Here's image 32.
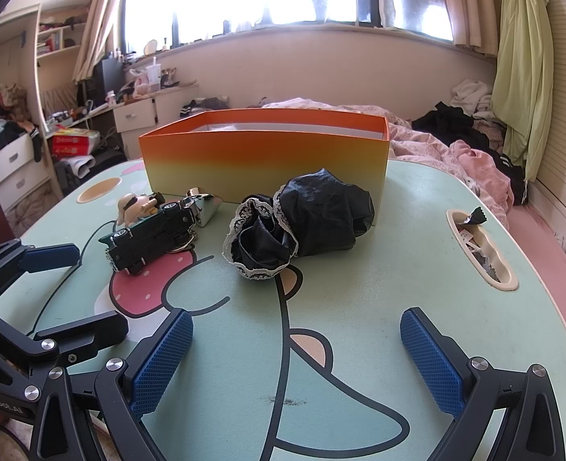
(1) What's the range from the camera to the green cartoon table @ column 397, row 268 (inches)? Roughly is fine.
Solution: About 5 inches
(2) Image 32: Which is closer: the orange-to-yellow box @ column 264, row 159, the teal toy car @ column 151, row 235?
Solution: The teal toy car
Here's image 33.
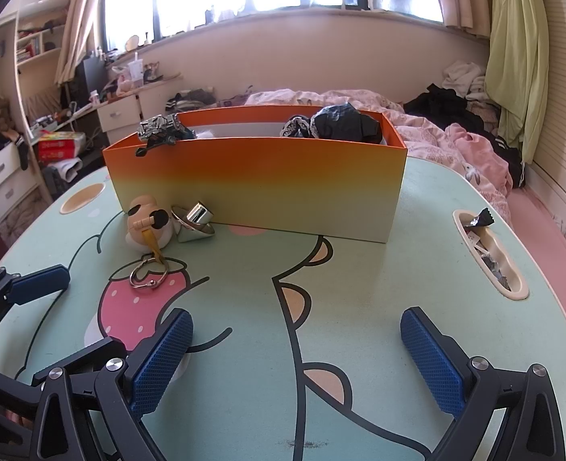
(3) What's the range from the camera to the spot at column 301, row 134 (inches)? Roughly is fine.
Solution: About 7 inches
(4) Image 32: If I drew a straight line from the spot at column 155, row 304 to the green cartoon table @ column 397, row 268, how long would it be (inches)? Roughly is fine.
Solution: About 6 inches
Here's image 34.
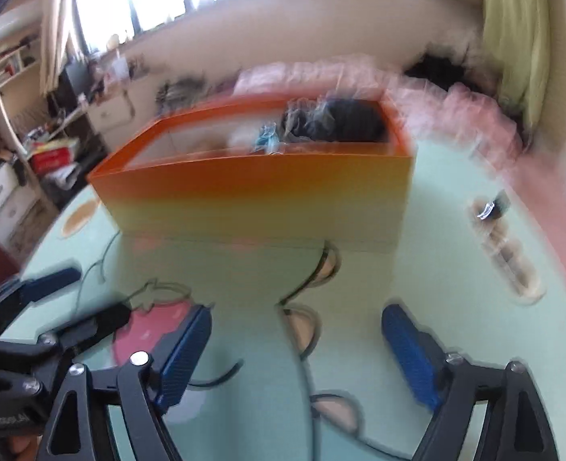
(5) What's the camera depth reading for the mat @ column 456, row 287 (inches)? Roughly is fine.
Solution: About 5 inches
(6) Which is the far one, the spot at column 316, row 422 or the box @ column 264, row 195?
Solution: The box @ column 264, row 195
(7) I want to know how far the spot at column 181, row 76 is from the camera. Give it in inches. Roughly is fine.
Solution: About 43 inches
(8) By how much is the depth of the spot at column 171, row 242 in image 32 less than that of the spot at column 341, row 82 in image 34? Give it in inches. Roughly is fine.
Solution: 15 inches
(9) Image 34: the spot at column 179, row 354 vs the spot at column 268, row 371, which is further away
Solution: The spot at column 268, row 371
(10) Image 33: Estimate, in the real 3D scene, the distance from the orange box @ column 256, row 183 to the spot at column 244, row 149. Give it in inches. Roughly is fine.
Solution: About 1 inch
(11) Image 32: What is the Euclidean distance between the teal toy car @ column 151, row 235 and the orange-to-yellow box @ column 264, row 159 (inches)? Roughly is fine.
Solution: About 4 inches
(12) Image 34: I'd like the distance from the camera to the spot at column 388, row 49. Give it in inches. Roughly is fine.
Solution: About 33 inches
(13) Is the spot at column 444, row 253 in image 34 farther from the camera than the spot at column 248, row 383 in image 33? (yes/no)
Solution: Yes
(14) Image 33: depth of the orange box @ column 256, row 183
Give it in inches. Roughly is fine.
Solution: About 6 inches
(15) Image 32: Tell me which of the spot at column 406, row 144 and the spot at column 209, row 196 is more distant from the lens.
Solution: The spot at column 406, row 144
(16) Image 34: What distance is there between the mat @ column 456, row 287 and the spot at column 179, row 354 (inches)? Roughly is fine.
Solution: About 6 inches
